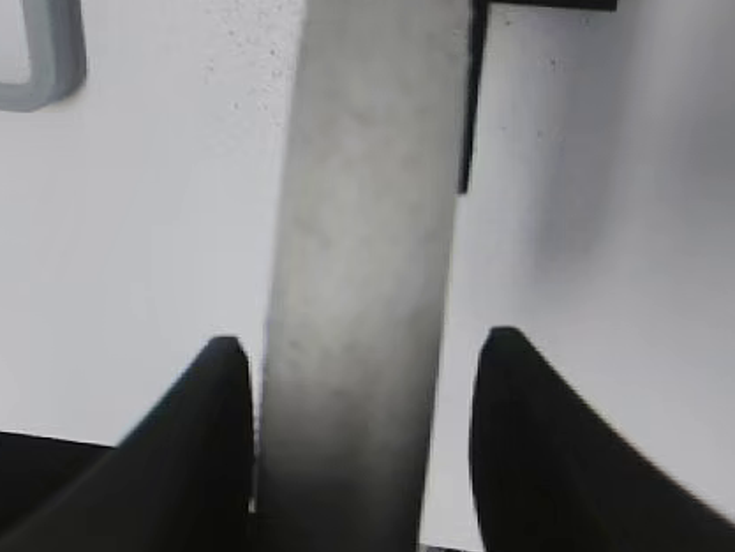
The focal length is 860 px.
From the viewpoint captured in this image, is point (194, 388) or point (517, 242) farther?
point (517, 242)

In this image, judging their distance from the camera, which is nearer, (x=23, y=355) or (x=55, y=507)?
(x=55, y=507)

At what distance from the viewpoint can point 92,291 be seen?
26.0 centimetres

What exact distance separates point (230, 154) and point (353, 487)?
0.156 meters

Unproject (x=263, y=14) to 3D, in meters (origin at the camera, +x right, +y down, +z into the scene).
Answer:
(-0.026, -0.064, 0.210)

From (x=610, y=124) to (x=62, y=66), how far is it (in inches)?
5.46

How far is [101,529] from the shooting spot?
7.6 centimetres

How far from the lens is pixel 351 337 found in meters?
0.087

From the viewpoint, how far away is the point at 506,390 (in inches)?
3.92

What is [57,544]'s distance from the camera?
0.073m

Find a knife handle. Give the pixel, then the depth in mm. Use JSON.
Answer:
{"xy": [362, 256], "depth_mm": 86}

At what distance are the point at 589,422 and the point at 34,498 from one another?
56.5cm

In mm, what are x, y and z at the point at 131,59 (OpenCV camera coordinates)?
(-61, -56, 221)

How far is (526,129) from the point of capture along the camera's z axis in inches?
8.50

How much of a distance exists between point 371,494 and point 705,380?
18.6 centimetres

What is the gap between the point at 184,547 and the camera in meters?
0.084

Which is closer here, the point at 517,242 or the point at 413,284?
the point at 413,284

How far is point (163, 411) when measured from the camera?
96mm
